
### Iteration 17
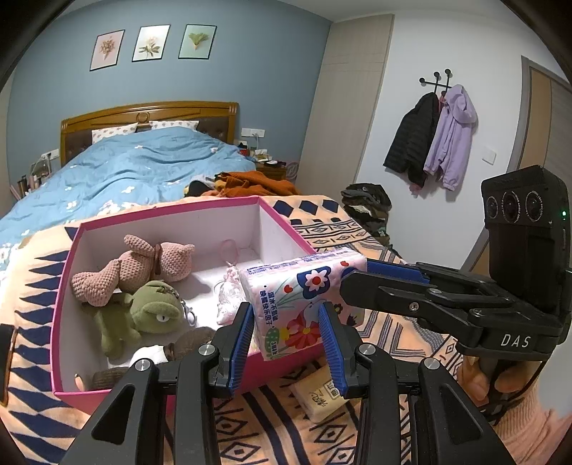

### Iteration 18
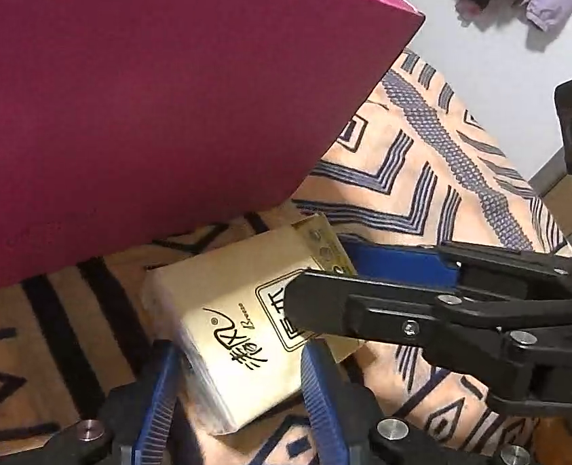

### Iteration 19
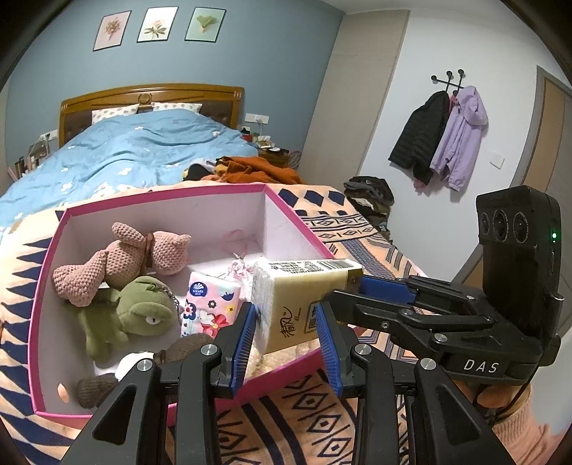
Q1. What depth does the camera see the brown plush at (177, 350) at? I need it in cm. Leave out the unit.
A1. 15.7

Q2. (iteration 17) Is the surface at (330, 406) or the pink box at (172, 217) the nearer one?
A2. surface at (330, 406)

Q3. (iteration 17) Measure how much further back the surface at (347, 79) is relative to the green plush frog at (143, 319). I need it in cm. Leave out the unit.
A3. 135.4

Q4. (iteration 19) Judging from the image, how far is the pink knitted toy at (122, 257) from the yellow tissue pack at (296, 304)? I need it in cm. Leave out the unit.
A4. 19.8

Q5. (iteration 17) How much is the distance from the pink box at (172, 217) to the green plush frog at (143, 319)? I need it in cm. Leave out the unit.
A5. 15.4

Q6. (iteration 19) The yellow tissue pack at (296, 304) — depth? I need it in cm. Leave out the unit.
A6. 11.5

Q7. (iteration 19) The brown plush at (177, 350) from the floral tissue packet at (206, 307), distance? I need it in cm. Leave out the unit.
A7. 5.3

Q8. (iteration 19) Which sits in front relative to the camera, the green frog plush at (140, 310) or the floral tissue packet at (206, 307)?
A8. green frog plush

